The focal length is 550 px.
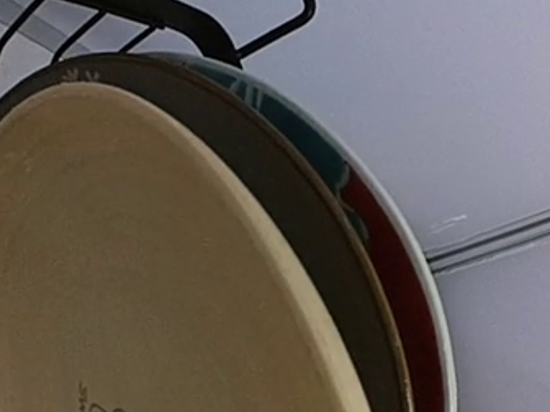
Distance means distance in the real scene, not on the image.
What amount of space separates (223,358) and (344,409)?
0.052 meters

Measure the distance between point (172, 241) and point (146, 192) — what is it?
0.53 inches

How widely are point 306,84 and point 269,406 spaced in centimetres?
37.1

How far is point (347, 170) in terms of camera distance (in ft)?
0.469

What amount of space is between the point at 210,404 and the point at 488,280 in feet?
2.442

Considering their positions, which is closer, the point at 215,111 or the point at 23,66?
the point at 215,111

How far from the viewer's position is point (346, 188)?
141 mm

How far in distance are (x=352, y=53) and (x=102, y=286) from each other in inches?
12.70

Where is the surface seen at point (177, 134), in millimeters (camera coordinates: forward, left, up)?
(104, 19, 13)

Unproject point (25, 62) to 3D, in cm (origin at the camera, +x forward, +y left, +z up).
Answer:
(32.4, 16.2, 9.0)

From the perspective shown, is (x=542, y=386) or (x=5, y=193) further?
(x=542, y=386)

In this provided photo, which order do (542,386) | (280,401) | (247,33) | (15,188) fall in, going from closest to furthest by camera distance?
(280,401) < (15,188) < (247,33) < (542,386)

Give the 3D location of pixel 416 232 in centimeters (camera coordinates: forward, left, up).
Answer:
(74.8, -19.6, -3.7)

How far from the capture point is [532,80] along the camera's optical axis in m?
0.457

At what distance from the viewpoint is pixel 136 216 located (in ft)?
0.445

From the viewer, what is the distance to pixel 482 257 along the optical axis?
0.797 m

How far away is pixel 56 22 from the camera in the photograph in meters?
0.354

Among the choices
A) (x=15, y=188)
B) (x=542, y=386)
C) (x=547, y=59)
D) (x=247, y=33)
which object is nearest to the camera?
(x=15, y=188)

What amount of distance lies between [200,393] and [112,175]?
5.8 cm

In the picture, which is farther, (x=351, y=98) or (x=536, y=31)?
(x=351, y=98)

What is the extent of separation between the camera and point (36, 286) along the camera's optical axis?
6.93 inches

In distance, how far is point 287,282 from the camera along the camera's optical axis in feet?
0.267

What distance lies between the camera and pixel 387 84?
457mm
